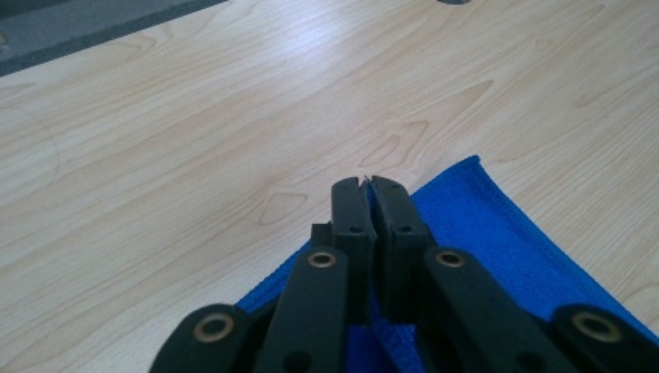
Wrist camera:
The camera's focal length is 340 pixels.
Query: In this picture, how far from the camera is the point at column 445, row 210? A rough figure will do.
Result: Close to 0.19 metres.
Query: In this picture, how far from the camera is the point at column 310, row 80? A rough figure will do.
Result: Close to 0.24 metres.
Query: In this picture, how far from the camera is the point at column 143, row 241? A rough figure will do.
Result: Close to 0.17 metres.
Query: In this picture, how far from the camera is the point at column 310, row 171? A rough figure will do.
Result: Close to 0.20 metres.
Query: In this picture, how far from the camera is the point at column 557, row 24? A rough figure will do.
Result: Close to 0.30 metres.
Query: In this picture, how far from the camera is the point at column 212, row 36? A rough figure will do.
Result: Close to 0.26 metres.
